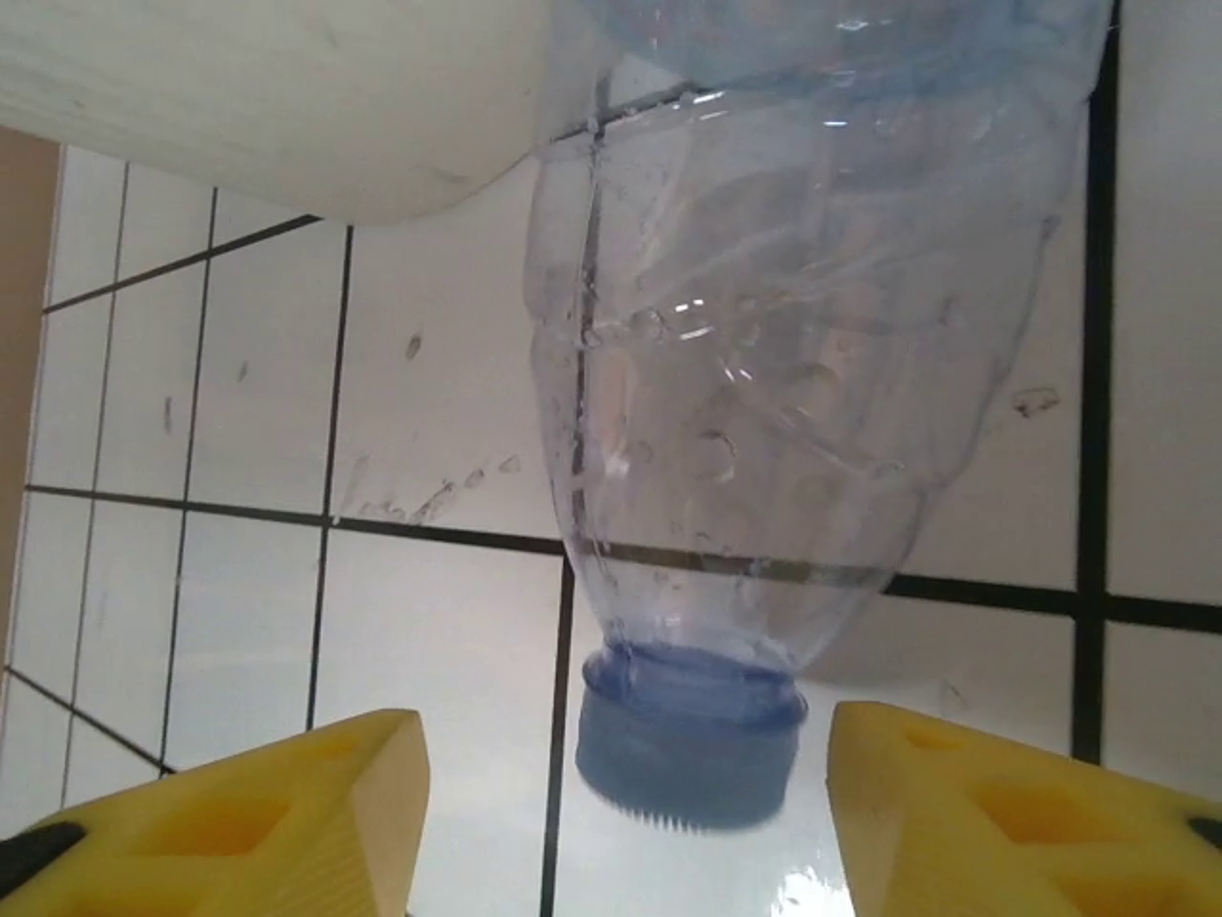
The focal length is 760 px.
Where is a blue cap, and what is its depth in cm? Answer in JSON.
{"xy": [690, 730], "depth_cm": 9.5}
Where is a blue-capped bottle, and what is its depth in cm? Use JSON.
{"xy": [799, 199], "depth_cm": 12.9}
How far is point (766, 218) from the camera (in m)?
0.132
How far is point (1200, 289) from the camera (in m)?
0.103
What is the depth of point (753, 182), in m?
0.135
